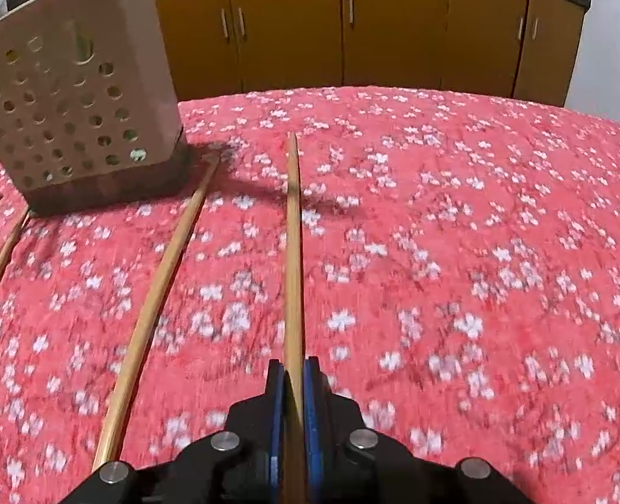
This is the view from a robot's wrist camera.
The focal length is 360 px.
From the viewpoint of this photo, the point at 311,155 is 23.5 cm away.
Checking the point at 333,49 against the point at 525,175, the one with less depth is the point at 525,175.
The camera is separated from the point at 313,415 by 8.8 cm.
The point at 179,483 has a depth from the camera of 5.9 cm.
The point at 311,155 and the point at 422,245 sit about 10.1 cm from each other.
